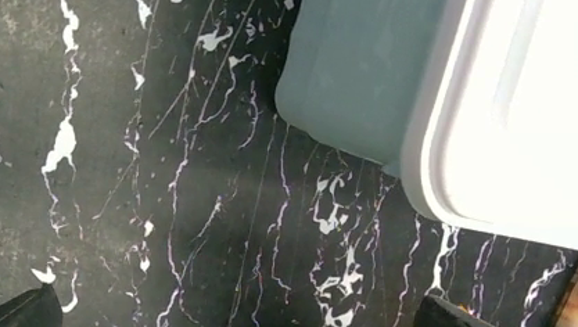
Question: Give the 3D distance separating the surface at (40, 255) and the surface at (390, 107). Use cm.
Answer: 19.1

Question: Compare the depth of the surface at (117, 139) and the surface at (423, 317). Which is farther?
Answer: surface at (117, 139)

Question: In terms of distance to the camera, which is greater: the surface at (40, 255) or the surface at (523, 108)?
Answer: surface at (40, 255)

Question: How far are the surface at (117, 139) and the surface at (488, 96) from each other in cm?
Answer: 18.4

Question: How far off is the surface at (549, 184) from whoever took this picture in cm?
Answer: 27.8

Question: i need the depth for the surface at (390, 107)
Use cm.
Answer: 26.5

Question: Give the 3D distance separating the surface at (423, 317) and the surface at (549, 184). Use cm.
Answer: 16.4

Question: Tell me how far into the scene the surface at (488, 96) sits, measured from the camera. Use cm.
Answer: 24.0

